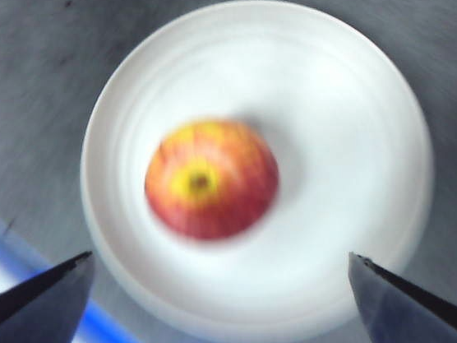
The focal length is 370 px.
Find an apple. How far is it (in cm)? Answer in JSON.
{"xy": [212, 175], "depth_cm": 17.7}
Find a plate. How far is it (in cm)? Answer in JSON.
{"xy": [276, 66], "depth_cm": 23.2}
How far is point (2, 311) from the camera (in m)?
0.067
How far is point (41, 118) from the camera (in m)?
0.253
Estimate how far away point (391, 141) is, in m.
0.219
